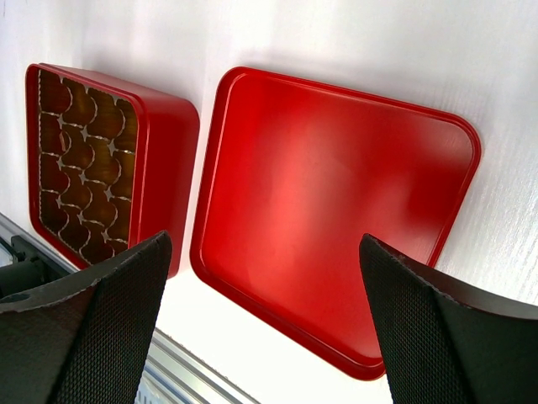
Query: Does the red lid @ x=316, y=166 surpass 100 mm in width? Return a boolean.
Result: true
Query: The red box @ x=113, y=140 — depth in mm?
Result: 278
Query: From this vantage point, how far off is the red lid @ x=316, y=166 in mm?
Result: 230
